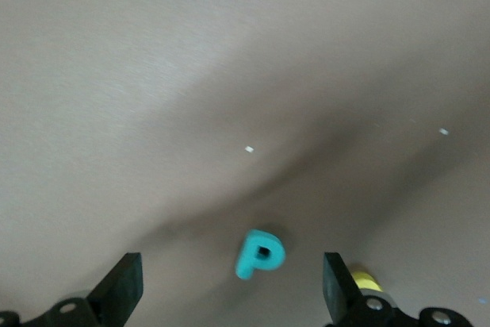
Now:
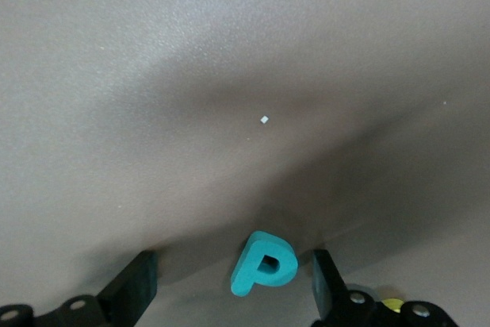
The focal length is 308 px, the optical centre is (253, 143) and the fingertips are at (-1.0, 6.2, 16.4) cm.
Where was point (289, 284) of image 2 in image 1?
[281, 268]
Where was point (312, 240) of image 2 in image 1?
[295, 234]
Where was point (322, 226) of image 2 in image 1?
[302, 223]
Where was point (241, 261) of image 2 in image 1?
[241, 251]
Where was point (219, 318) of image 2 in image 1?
[229, 295]
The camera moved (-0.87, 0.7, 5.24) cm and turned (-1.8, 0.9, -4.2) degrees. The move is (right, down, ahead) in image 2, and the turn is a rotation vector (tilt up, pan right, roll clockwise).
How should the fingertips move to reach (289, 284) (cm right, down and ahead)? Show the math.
In image 1: (281, 268)
Lens distortion: small
Corrected for the turn = (281, 268) rotated by (1.8, -0.9, 4.2) degrees = (267, 258)
Disparity in y = 258 - 284 = -26 px
Pixels from centre = 258 - 143 = 115 px
Depth = (focal length * move down - pixels from centre * move ahead) / disparity = (308 * 0.7 - 115 * 5.24) / (-26) = (215.6 - 602.6) / (-26) = -387 / (-26) = 14.9 cm
Right of the camera = (x - centre x) * depth / focal length = (289 - 253) * 14.9 / 308 = 1.7 cm
Down from the camera = (y - centre y) * depth / focal length = (284 - 143) * 14.9 / 308 = 6.8 cm
Offset = (right, down, depth) - fingertips = (1.7, 6.8, 14.9) - (-1.0, 6.2, 16.4) = (2.7, 0.6, -1.5) cm
Between the fingers? maybe
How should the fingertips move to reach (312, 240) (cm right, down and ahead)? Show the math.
In image 1: (295, 234)
Lens distortion: small
Corrected for the turn = (295, 234) rotated by (1.8, -0.9, 4.2) degrees = (283, 226)
Disparity in x = 283 - 312 = -29 px
Pixels from centre = 283 - 253 = 30 px
Depth = (focal length * move right - pixels from centre * move ahead) / disparity = (308 * (-0.87) - 30 * 5.24) / (-29) = (-267.96 - 157.2) / (-29) = -425.16 / (-29) = 14.7 cm
Right of the camera = (x - centre x) * depth / focal length = (312 - 253) * 14.7 / 308 = 2.8 cm
Down from the camera = (y - centre y) * depth / focal length = (240 - 143) * 14.7 / 308 = 4.6 cm
Offset = (right, down, depth) - fingertips = (2.8, 4.6, 14.7) - (-1.0, 6.2, 16.4) = (3.8, -1.6, -1.7) cm
Between the fingers? maybe
